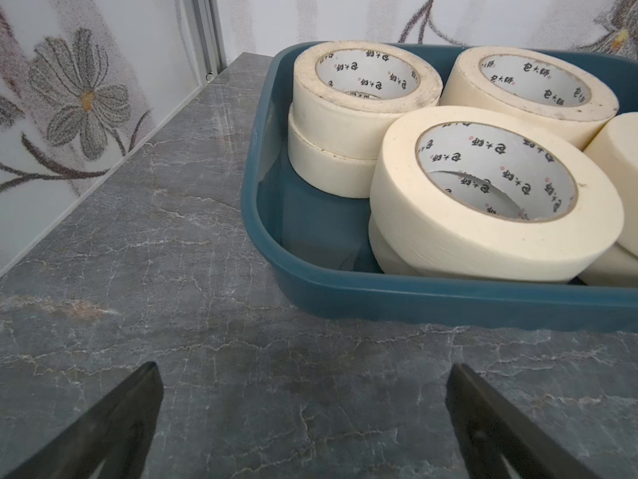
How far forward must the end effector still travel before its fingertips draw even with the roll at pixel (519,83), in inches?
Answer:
Approx. 8.2 in
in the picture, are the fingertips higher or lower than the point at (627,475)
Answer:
Higher
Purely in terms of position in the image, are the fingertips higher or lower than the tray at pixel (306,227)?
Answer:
Lower
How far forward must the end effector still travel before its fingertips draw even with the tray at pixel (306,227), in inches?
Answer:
Approx. 5.5 in
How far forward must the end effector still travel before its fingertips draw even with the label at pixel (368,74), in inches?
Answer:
Approx. 8.9 in
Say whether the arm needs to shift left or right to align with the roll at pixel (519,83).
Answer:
Right
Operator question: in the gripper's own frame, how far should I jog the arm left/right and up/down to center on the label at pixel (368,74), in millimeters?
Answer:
61 mm right, 73 mm up
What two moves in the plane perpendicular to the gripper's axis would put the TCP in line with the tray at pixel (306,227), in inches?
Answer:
0.2 in right, 1.1 in down
